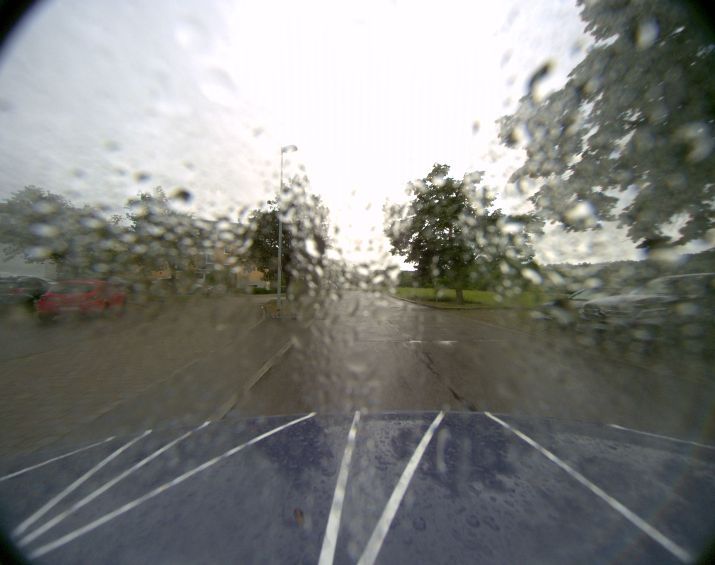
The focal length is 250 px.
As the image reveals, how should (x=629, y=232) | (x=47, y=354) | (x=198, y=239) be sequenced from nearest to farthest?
(x=47, y=354) < (x=629, y=232) < (x=198, y=239)

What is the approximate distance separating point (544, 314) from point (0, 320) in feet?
65.5

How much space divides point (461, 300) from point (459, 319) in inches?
262

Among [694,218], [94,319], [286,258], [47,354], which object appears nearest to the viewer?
[47,354]

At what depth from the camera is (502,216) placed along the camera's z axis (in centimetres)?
1564

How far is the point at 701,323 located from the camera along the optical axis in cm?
478

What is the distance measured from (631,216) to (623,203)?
2.06 meters

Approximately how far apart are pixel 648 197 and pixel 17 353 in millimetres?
13678

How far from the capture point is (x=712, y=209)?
608 centimetres

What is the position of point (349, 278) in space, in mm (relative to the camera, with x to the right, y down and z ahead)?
(-2923, -2104, 76586)

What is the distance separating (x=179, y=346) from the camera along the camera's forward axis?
6.57 m

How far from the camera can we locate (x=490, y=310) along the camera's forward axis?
46.6 ft

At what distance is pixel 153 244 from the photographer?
1694 centimetres

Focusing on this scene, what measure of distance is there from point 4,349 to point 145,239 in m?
12.7

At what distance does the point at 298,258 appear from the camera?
35.0 ft

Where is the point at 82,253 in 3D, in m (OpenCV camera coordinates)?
(-18.96, -2.16, 17.20)

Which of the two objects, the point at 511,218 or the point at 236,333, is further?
the point at 511,218

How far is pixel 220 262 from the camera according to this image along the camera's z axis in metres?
35.9

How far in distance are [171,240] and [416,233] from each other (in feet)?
57.5

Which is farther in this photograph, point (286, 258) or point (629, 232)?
point (286, 258)

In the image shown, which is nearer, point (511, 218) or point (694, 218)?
point (694, 218)

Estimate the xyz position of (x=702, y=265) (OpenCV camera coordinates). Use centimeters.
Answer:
(734, -41, 537)

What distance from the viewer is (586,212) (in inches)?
235
